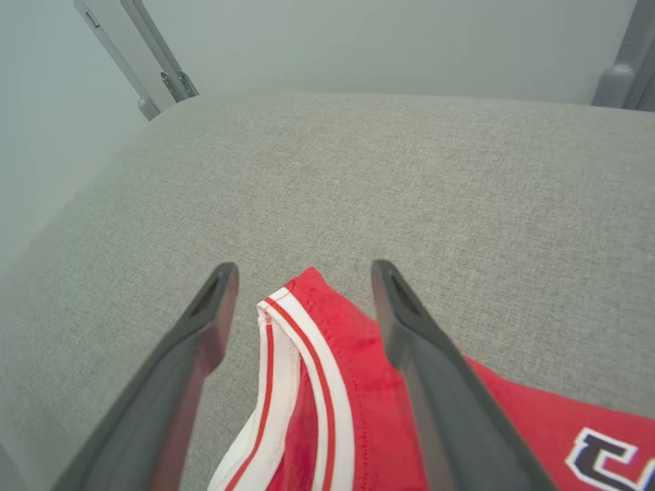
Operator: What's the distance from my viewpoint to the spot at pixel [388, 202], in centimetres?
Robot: Approx. 26.7 centimeters
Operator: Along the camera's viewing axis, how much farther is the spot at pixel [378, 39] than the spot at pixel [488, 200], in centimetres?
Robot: Approx. 23.5 centimeters
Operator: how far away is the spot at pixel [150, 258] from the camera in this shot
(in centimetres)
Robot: Approx. 29.8 centimeters
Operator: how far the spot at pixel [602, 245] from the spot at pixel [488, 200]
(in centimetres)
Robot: Approx. 7.0 centimeters
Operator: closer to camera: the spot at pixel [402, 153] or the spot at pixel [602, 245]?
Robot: The spot at pixel [602, 245]
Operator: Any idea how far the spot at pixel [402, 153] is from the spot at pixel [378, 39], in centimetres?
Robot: Approx. 28.3 centimeters
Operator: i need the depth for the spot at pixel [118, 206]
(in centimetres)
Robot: Approx. 36.5 centimeters
